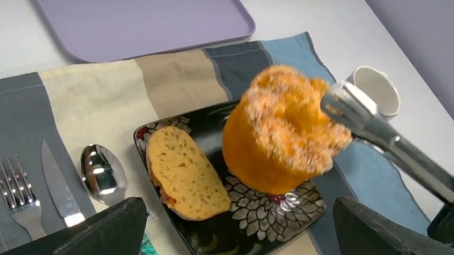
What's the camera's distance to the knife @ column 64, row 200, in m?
0.334 m

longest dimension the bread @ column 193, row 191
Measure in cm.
10.8 cm

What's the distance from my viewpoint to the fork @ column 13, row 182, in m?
0.320 m

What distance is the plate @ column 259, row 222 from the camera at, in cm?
41.2 cm

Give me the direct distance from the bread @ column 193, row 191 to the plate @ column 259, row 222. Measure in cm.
9.9 cm

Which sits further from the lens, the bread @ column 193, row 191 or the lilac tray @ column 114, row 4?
the lilac tray

